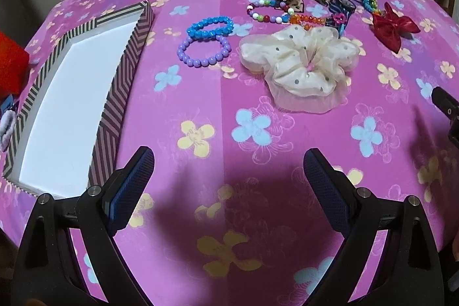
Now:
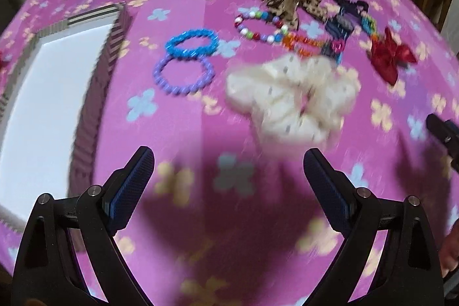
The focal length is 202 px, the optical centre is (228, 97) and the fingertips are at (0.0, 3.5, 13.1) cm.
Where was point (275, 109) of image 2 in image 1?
[283, 64]
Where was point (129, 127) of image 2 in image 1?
[156, 96]
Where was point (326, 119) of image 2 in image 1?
[330, 70]
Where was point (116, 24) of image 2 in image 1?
[142, 17]
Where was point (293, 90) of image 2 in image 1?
[299, 51]
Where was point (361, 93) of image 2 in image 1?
[365, 58]
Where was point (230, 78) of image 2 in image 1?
[243, 46]
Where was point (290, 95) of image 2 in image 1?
[296, 54]
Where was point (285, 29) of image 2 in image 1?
[292, 11]
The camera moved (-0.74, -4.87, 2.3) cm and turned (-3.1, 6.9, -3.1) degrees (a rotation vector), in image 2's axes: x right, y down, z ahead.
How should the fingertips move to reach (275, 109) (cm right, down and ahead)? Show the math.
Same point in image 1: (283, 64)
Lens distortion: small
With the camera's turn undone = (283, 64) rotated by (3.1, -6.9, 3.1) degrees = (260, 56)
Parallax in y = 56 - 109 = -53 px
Pixels from centre = 56 - 97 = -41 px
Depth = (focal length * move down - pixels from centre * move ahead) / parallax = (202 * (-4.87) - (-41) * 2.3) / (-53) = (-983.74 - (-94.3)) / (-53) = -889.44 / (-53) = 16.8 cm
Right of the camera = (x - centre x) * depth / focal length = (275 - 228) * 16.8 / 202 = 3.9 cm
Down from the camera = (y - centre y) * depth / focal length = (109 - 97) * 16.8 / 202 = 1.0 cm
Offset = (right, down, depth) - fingertips = (3.9, 1.0, 16.8) - (0.0, 3.5, 13.1) = (3.9, -2.5, 3.7) cm
Between the fingers? no
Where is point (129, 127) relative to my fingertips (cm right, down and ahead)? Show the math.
Same point in image 1: (156, 96)
Lens distortion: too large to triangulate
Estimated depth ~ 18.6 cm
Right of the camera ~ -10.0 cm
Down from the camera ~ 3.0 cm
Offset = (right, down, depth) - fingertips = (-10.0, 3.0, 18.6) - (0.0, 3.5, 13.1) = (-10.0, -0.5, 5.5) cm
Between the fingers? no
